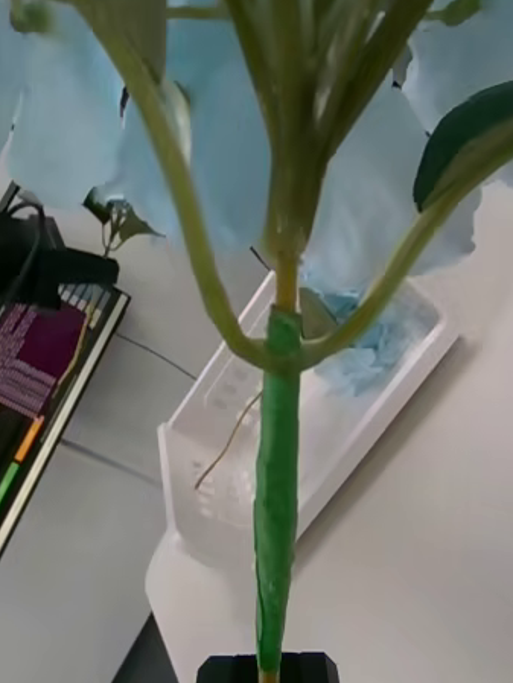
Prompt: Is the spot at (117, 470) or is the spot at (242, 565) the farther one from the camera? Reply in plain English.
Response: Looking at the spot at (117, 470) and the spot at (242, 565), the one further back is the spot at (117, 470).

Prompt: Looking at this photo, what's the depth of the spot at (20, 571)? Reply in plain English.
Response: The depth of the spot at (20, 571) is 2247 mm.

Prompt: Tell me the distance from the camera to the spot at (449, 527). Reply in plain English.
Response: The camera is separated from the spot at (449, 527) by 471 mm.

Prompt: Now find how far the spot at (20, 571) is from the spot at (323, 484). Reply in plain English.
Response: The spot at (323, 484) and the spot at (20, 571) sit about 2069 mm from each other.

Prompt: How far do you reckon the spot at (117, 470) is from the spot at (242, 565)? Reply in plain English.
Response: As the crow flies, the spot at (117, 470) to the spot at (242, 565) is 1857 mm.

